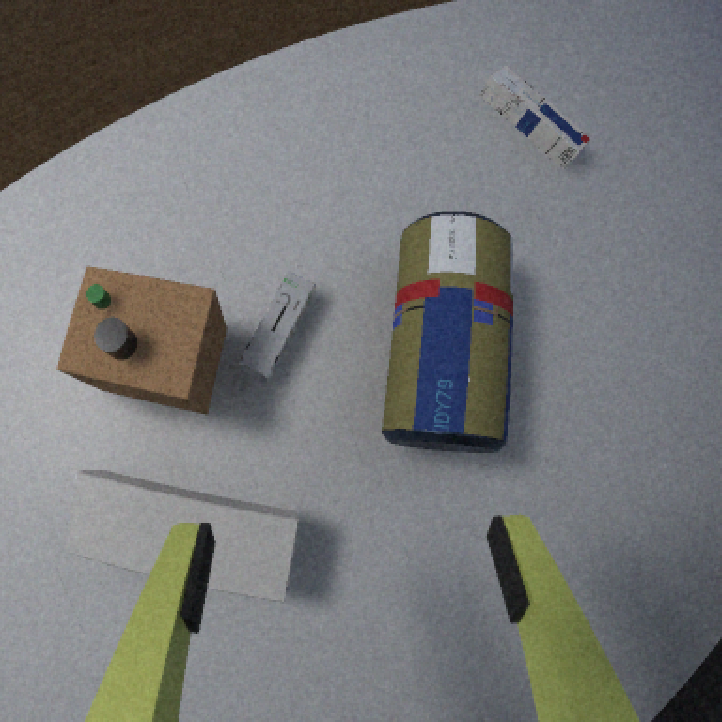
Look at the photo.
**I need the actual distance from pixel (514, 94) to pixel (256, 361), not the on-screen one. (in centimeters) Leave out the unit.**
27.8

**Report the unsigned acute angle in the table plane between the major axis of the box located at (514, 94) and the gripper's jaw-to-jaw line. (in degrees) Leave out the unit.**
45

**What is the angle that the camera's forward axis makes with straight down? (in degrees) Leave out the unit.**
16

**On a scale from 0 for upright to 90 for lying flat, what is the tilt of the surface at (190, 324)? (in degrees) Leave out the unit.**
90

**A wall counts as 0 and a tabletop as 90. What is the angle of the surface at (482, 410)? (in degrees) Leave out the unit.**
78

